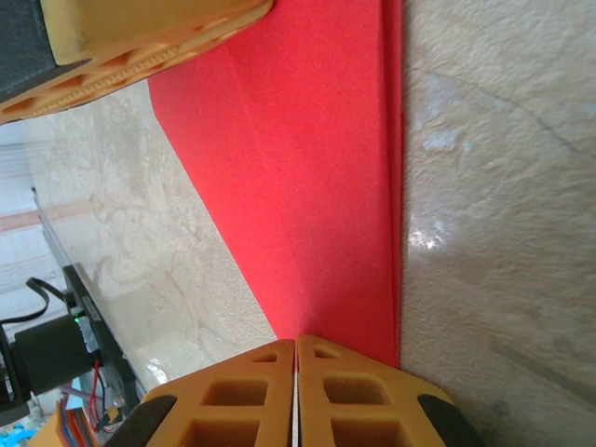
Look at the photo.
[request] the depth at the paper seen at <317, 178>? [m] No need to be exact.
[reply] About 0.07 meters
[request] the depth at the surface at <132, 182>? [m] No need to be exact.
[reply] About 0.17 meters
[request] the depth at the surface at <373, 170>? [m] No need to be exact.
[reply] About 0.06 meters
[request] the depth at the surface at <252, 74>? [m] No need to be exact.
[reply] About 0.08 meters
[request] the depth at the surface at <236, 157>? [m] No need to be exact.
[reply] About 0.10 meters
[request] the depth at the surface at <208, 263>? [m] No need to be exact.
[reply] About 0.13 meters
